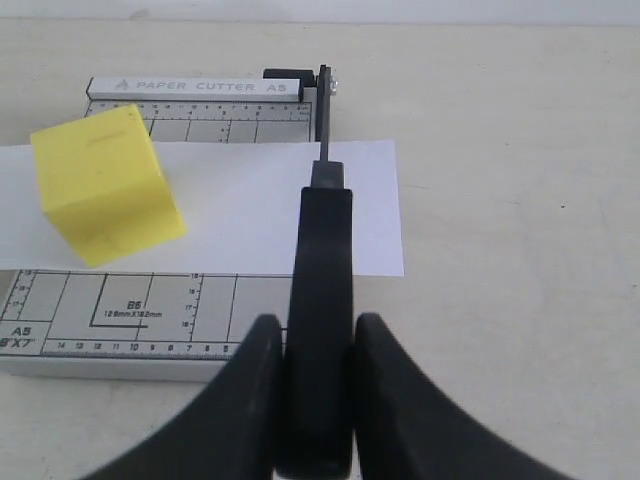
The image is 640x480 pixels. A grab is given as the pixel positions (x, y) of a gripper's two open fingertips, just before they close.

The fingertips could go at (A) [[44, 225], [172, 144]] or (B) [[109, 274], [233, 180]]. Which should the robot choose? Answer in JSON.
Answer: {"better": "A", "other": "slips"}

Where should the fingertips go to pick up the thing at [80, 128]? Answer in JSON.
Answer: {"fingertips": [[54, 246], [172, 146]]}

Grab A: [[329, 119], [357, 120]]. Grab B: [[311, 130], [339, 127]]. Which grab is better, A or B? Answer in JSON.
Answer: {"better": "B", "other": "misses"}

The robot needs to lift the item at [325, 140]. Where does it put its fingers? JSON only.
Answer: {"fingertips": [[305, 132], [344, 131]]}

